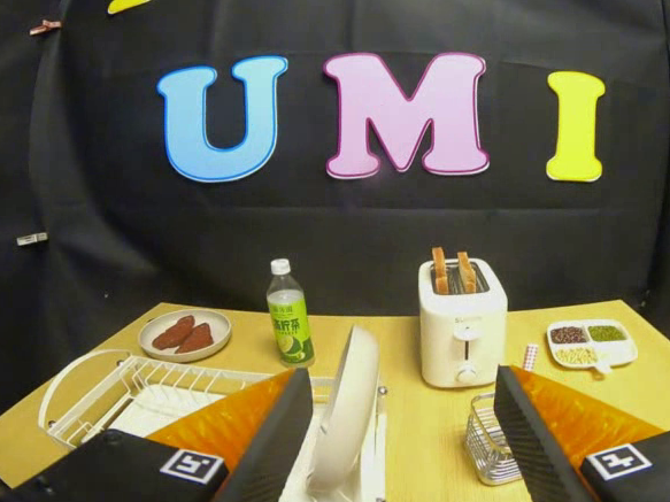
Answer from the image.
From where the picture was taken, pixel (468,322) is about 0.46 metres away.
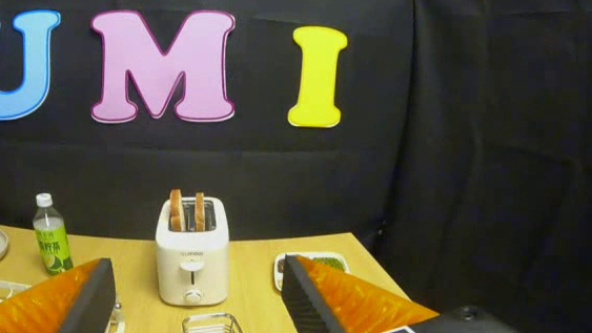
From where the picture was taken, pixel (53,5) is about 0.57 metres away.
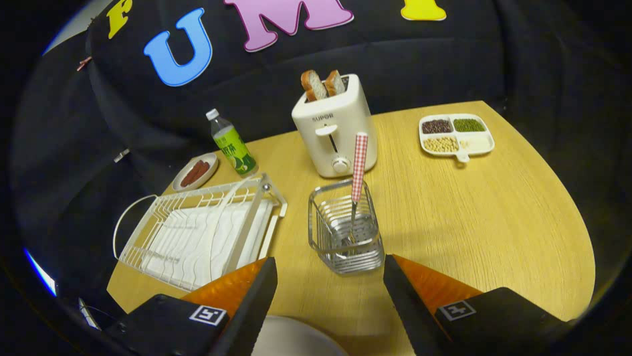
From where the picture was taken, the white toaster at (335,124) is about 0.34 metres away.
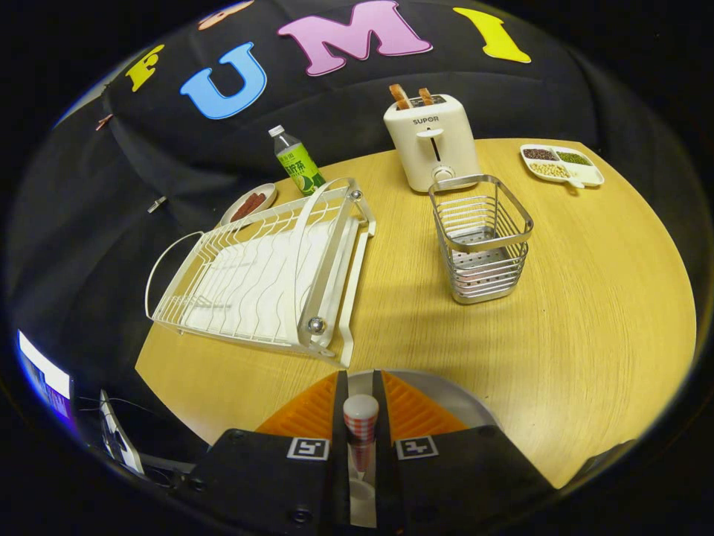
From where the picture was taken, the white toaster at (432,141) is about 0.28 metres away.
